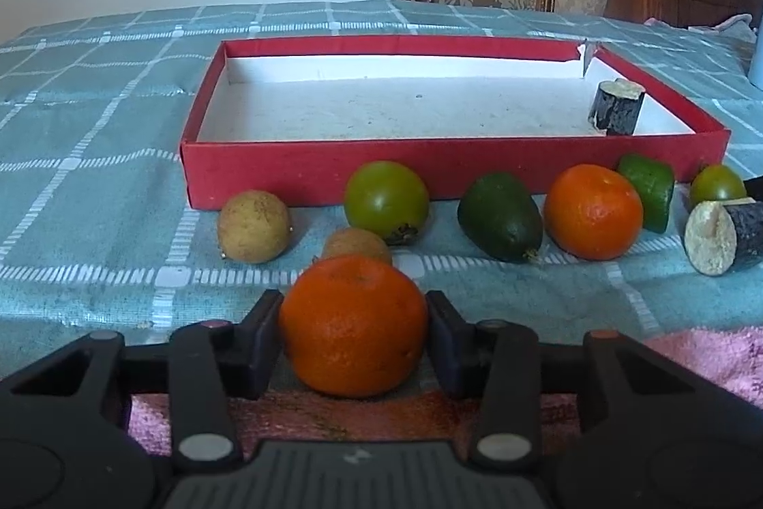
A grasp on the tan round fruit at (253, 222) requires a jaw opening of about 2.8cm.
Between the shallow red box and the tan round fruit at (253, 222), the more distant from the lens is the shallow red box.
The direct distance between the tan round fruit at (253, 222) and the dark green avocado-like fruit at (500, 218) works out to 9.4cm.
